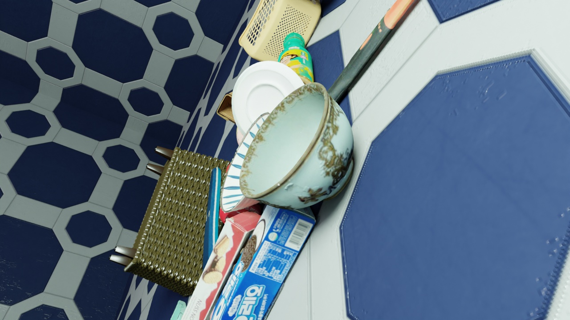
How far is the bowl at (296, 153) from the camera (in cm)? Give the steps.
Opposite edges: (299, 87), (299, 209)
True span: about 15.0 cm
Span in pixels = 209 - 87 = 122 px
Focal length: about 410 px
Distance from the camera = focal length * true span / span in pixels = 410 * 15.0 / 122 = 50.4 cm
